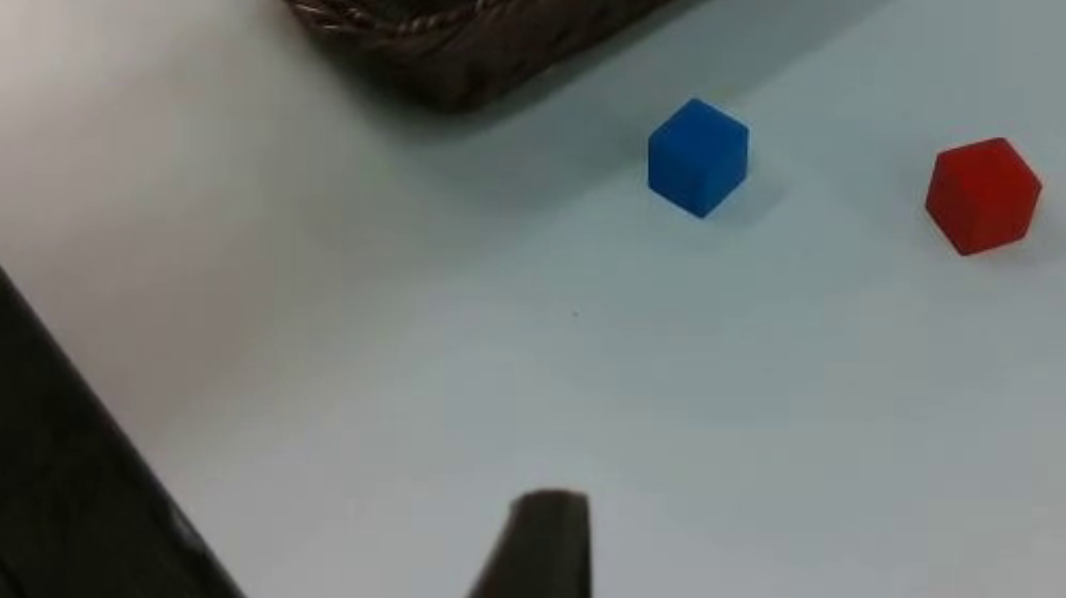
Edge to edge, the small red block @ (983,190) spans 4.2 cm.
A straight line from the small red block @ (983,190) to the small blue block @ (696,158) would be 10.5 cm long.
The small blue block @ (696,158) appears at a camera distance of 49.9 cm.
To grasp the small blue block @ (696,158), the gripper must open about 4.0 cm.
